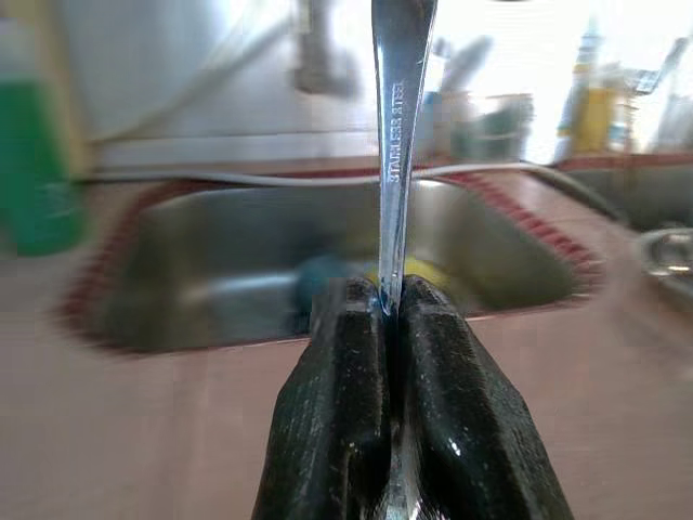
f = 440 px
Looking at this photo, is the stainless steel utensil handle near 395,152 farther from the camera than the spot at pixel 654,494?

Nope

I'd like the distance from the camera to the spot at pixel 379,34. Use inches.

3.6 inches

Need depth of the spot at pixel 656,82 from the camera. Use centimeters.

60.4 centimeters

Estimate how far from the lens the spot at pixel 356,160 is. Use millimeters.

614 millimeters

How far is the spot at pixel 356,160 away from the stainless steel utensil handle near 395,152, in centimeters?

53.6 centimeters

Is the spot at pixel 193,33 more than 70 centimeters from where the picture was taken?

Nope

